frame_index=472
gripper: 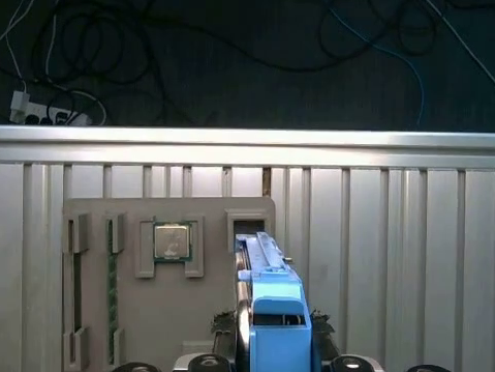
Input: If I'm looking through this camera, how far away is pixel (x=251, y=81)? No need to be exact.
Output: 123 cm.
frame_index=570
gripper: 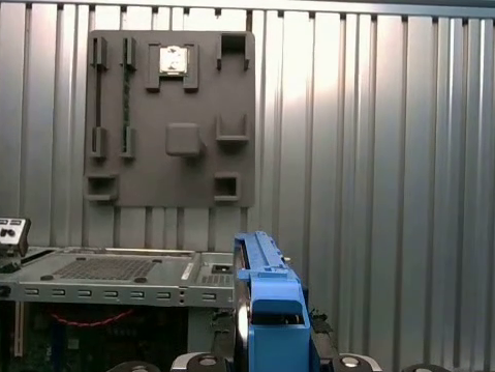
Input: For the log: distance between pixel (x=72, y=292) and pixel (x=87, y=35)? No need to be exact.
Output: 33 cm.
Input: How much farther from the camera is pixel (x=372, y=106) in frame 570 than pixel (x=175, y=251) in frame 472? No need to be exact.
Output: 14 cm.
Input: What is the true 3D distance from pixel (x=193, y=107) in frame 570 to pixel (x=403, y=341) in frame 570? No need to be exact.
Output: 40 cm.
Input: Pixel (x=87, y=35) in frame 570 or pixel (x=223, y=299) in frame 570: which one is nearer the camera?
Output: Pixel (x=223, y=299) in frame 570.
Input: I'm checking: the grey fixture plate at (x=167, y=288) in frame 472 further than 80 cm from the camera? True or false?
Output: False.
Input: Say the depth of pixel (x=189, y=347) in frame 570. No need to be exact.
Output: 36 cm.
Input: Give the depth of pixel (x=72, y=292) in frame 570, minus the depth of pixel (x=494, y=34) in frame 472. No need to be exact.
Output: -92 cm.
